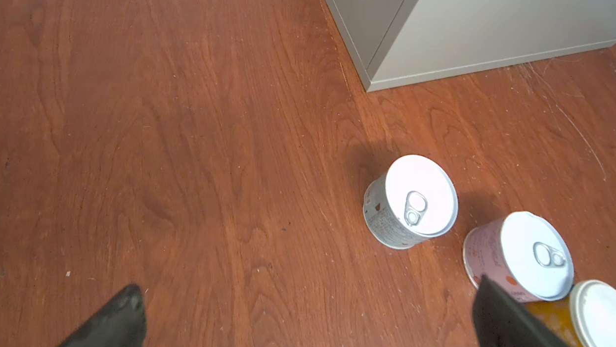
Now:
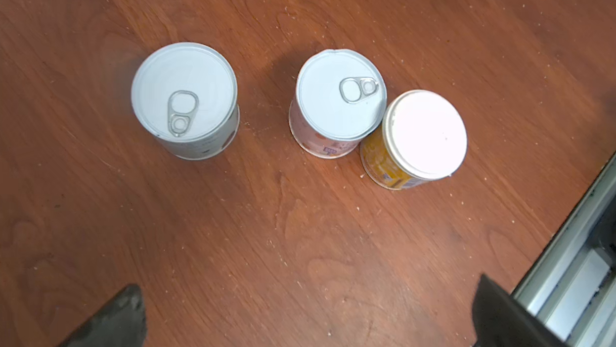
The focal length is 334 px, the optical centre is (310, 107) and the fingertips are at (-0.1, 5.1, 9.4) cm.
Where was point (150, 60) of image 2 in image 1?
[402, 159]
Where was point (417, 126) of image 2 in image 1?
[606, 315]
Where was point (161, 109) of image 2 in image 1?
[401, 199]
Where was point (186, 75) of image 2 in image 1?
[422, 182]
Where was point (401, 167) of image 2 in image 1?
[584, 345]
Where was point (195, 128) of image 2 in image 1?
[421, 225]
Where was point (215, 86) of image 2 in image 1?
[442, 201]
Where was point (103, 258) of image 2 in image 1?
[304, 289]
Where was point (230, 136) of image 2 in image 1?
[421, 240]
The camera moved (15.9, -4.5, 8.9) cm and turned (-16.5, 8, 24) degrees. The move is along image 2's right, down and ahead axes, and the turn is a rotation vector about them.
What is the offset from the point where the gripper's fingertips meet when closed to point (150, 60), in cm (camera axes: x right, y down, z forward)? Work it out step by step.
Match in image 1: (402, 159)
Lens distortion: small
Without the rotation = (402, 159) rotated by (16.5, -8, -24) degrees = (348, 33)
Parallax in x = 348 - 150 = 198 px
Pixels from centre = 348 - 310 = 38 px
Depth = (focal length * move right - pixels from centre * move ahead) / parallax = (334 * 15.9 - 38 * 8.9) / 198 = (5310.6 - 338.2) / 198 = 4972.4 / 198 = 25.1 cm
Right of the camera ≈ -12.0 cm
Down from the camera ≈ -3.3 cm
Offset = (right, down, depth) - fingertips = (-12.0, -3.3, 25.1) - (-0.1, 5.1, 9.4) = (-11.9, -8.4, 15.7) cm
If I closed now, would that point be between the fingertips? no
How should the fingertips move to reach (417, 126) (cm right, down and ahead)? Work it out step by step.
Match in image 1: (606, 315)
Lens distortion: small
Without the rotation = (606, 315) rotated by (16.5, -8, -24) degrees = (545, 87)
Parallax in x = 545 - 417 = 128 px
Pixels from centre = 545 - 310 = 235 px
Depth = (focal length * move right - pixels from centre * move ahead) / parallax = (334 * 15.9 - 235 * 8.9) / 128 = (5310.6 - 2091.5) / 128 = 3219.1 / 128 = 25.1 cm
Right of the camera = (x - centre x) * depth / focal length = (417 - 310) * 25.1 / 334 = 8.0 cm
Down from the camera = (y - centre y) * depth / focal length = (126 - 107) * 25.1 / 334 = 1.4 cm
Offset = (right, down, depth) - fingertips = (8.0, 1.4, 25.1) - (-0.1, 5.1, 9.4) = (8.1, -3.7, 15.7) cm
If I closed now, would that point be between the fingertips? no
